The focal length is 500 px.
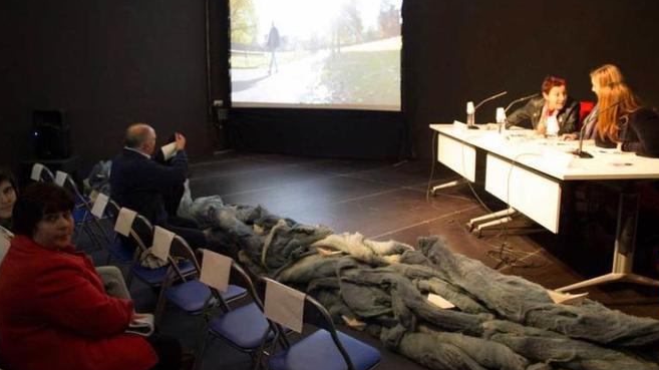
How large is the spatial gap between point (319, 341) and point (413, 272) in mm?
1162

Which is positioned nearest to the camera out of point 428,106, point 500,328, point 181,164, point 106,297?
point 106,297

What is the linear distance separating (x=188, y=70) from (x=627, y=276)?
6.34 metres

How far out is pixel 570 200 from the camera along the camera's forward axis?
12.5 ft

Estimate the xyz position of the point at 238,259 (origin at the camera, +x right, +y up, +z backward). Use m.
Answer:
(-0.64, -0.52, -3.53)

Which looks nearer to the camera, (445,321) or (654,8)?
(445,321)

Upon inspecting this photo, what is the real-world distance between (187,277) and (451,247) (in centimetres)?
213

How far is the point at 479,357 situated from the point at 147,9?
6.47 meters

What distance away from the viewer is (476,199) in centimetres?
532

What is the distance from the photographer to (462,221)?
4597 mm

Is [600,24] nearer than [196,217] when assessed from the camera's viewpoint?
No

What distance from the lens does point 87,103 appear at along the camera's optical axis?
645 cm

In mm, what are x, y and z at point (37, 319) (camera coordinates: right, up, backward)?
(-869, -399, -1493)

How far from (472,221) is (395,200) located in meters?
1.08

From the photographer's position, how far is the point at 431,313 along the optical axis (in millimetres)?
2507

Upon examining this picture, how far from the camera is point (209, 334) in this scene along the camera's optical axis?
224 centimetres

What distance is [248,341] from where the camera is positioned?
1.91 m

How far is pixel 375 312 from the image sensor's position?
2642 millimetres

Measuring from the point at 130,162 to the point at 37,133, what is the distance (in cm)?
324

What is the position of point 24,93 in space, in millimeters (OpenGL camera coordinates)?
(-3646, 1092, -5872)

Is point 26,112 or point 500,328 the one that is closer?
point 500,328

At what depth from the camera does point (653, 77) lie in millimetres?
5405

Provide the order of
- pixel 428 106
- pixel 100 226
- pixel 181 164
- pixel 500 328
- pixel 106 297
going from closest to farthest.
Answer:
pixel 106 297 → pixel 500 328 → pixel 181 164 → pixel 100 226 → pixel 428 106
